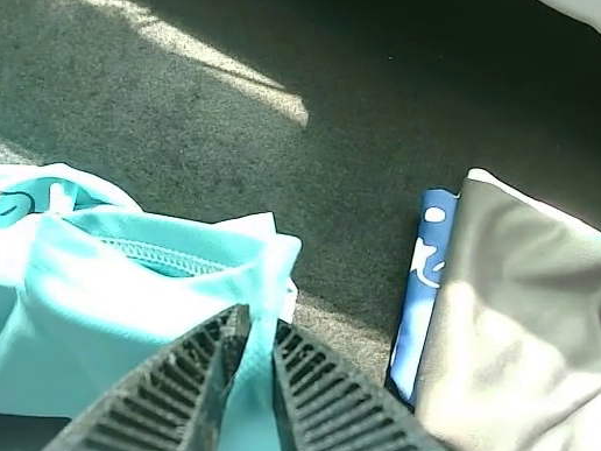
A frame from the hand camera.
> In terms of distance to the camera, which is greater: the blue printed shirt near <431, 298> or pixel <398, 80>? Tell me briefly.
Pixel <398, 80>.
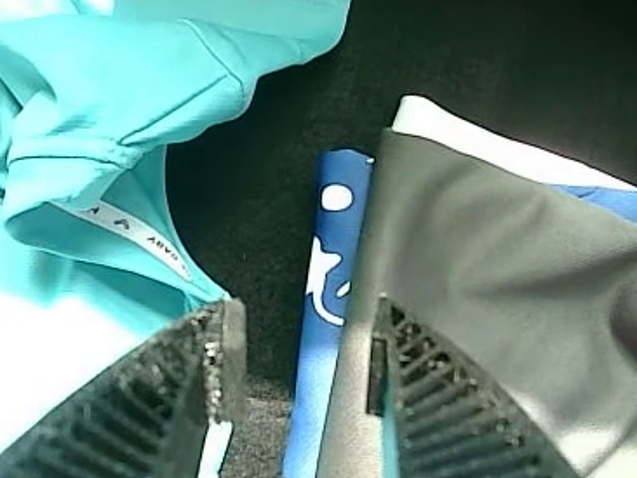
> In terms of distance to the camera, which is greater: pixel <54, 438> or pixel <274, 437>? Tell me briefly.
Pixel <274, 437>.
